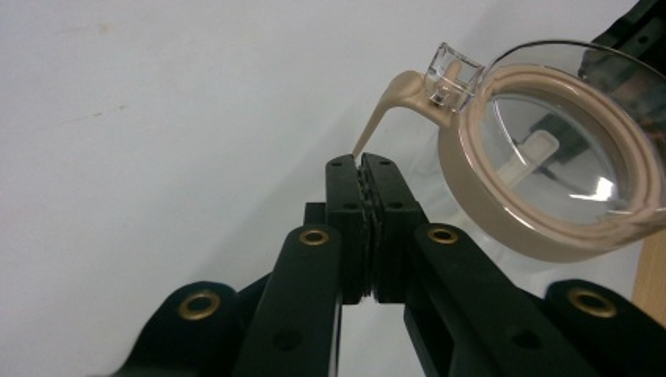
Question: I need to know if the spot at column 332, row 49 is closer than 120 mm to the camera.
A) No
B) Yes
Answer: A

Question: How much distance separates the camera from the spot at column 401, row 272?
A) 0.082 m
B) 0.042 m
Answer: A

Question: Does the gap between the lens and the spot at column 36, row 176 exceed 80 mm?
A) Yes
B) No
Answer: A

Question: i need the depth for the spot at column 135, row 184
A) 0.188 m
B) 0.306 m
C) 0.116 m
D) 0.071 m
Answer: A

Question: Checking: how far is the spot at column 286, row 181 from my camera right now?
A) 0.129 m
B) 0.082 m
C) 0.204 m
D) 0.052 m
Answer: C

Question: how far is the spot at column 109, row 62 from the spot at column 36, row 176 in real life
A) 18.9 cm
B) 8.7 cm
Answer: B

